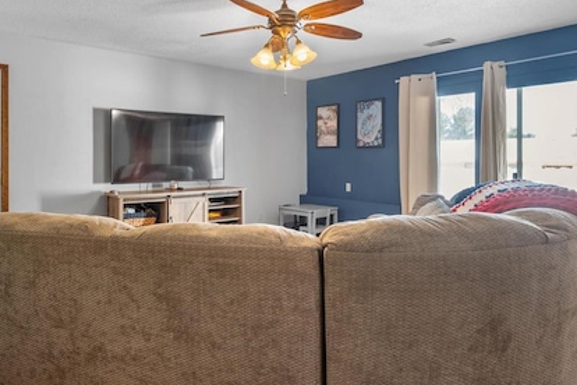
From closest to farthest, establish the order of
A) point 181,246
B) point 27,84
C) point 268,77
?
point 181,246
point 27,84
point 268,77

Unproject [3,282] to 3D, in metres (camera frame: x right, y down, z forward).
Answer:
(-1.09, 0.34, 1.61)

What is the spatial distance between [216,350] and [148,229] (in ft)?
1.54

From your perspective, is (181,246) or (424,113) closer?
(181,246)

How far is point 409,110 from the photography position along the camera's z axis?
4.92 meters

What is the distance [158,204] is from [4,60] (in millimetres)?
1951

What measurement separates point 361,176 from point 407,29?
2159 mm

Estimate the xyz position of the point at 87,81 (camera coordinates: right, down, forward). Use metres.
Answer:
(-2.00, -1.10, 4.13)

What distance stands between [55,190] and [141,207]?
34.2 inches

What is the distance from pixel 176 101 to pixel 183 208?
1243 mm

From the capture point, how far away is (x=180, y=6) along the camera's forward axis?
3018mm

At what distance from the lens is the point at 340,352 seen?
1.42 metres

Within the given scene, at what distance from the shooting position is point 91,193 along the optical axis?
4233 mm

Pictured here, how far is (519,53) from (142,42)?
345 cm

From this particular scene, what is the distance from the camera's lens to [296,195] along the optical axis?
617cm

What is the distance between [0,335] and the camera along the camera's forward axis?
1.66m

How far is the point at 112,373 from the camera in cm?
159

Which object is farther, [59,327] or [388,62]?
[388,62]

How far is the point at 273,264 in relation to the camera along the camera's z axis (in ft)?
4.65

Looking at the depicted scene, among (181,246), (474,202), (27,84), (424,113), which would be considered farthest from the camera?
(424,113)

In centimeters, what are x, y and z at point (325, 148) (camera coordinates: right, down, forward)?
(47, -60, 599)

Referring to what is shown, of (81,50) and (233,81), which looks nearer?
(81,50)

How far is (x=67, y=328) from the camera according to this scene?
159cm
